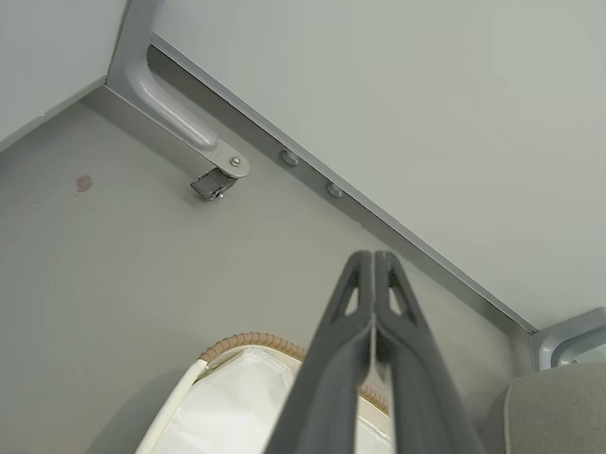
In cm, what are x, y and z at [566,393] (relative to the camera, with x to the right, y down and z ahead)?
(37.1, 23.6, 50.7)

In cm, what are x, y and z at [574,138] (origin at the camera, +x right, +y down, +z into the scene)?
(38.9, -12.9, 52.7)

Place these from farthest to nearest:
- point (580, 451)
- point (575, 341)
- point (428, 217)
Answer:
1. point (575, 341)
2. point (428, 217)
3. point (580, 451)

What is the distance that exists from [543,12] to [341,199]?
458 millimetres

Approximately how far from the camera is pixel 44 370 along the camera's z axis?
424 mm

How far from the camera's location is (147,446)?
291mm

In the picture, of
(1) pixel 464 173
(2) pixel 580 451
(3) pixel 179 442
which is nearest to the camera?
(3) pixel 179 442

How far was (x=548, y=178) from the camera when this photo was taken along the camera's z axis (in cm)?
57.8

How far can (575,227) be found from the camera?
0.62m

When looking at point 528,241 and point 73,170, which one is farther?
point 528,241

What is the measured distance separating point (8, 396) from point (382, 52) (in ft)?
1.86

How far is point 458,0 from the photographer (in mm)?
468

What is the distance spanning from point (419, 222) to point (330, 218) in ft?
0.54

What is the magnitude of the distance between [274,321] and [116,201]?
26.2cm

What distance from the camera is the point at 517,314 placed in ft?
2.62

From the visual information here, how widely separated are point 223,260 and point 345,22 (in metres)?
0.36

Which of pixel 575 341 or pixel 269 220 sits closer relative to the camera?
pixel 269 220

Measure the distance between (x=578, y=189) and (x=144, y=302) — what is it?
2.095ft

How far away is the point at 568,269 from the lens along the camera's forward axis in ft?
2.23

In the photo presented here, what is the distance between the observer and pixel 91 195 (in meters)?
0.54

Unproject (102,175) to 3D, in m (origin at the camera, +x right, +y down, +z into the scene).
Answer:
(-0.258, -0.066, 0.565)

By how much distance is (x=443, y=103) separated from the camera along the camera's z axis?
1.827ft
